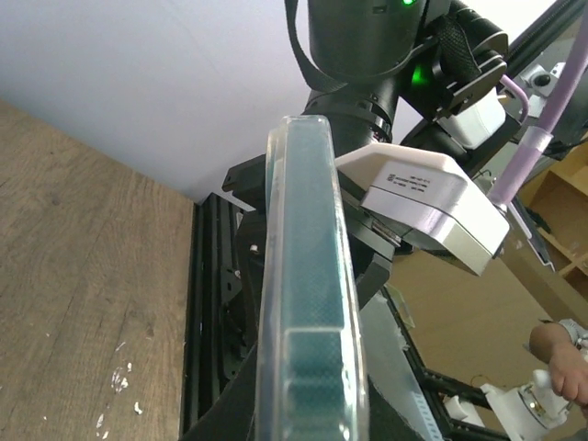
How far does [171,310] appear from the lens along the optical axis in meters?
0.466

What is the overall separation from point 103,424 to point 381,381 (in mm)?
508

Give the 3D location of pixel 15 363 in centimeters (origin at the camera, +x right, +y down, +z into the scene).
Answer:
(-24.5, 12.1, 30.9)

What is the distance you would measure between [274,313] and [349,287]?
0.015 m

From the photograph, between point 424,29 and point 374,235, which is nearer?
point 374,235

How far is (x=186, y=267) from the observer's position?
543mm

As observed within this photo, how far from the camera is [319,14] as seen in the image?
16.6 cm

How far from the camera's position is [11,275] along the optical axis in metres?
0.359

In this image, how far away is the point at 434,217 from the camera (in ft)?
0.408

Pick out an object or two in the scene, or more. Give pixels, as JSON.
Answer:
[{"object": "case", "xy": [276, 276]}]

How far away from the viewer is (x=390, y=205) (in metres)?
0.140

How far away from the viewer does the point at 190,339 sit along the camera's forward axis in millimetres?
456

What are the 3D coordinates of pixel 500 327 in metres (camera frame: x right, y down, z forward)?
(1.643, 0.843, 2.894)

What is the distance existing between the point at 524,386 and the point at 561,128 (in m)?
0.692

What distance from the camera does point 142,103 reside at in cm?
61.7

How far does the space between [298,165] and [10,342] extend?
366mm

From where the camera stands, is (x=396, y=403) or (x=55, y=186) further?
(x=396, y=403)

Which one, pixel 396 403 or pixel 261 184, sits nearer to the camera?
pixel 261 184
